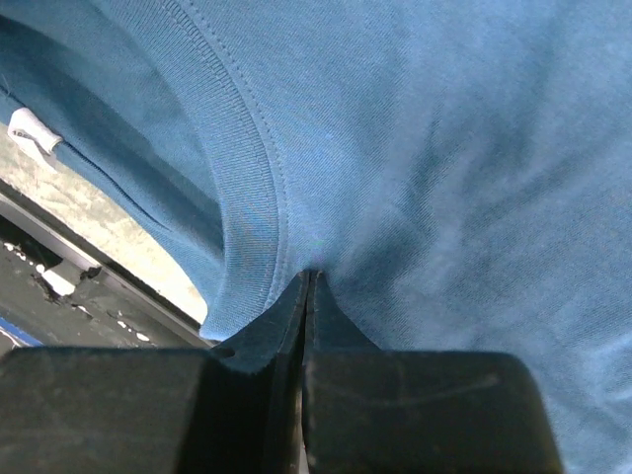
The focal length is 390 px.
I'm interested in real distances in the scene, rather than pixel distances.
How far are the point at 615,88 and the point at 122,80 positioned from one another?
0.445 ft

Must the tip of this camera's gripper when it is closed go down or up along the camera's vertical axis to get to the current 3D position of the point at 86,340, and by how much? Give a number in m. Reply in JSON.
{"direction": "down", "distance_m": 0.037}

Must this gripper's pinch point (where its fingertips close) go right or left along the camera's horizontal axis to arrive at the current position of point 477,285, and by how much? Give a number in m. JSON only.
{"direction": "right", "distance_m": 0.056}

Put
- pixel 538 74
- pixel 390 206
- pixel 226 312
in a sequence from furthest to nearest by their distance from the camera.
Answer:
pixel 226 312
pixel 390 206
pixel 538 74

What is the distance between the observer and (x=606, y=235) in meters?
0.110

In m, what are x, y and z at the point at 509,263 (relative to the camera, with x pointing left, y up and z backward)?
(-0.058, -0.009, -0.122)

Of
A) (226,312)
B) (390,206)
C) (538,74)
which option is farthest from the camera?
(226,312)

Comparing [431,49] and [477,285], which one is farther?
[477,285]

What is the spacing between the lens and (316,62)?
0.340 ft

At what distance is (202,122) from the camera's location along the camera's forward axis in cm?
11.7

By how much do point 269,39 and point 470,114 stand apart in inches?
2.26

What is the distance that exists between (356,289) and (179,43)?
9.4 centimetres

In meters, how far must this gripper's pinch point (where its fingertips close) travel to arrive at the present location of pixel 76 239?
0.111

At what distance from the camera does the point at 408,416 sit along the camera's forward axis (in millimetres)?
31

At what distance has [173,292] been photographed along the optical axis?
0.563 feet

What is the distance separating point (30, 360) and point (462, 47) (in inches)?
4.08

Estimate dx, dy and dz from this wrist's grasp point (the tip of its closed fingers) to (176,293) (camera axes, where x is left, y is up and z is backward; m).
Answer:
(0.060, -0.008, -0.023)

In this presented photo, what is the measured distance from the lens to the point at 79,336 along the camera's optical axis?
8.02 inches

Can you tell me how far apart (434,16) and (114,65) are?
0.309 feet

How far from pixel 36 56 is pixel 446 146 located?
0.430 feet

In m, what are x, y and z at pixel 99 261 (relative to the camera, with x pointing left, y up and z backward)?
(0.105, -0.012, -0.181)

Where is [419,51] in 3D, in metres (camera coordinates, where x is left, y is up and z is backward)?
(-0.024, 0.046, -0.098)

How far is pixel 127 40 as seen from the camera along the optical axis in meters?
0.112

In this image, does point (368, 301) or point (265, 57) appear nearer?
point (265, 57)

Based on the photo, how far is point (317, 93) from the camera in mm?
107

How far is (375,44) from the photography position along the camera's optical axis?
0.099 m

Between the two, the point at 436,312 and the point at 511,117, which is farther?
the point at 436,312
